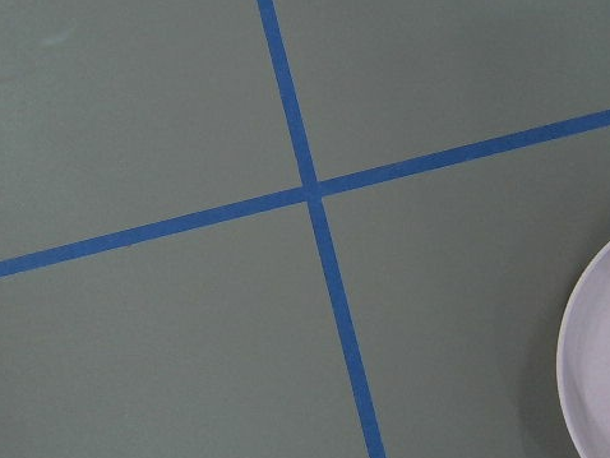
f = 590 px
Find the depth of the spot at pixel (x=486, y=323). -> ~0.370 metres
Find the depth of the spot at pixel (x=206, y=438). -> ~0.377 metres
Find the depth of the spot at pixel (x=19, y=109). -> ~0.398 metres
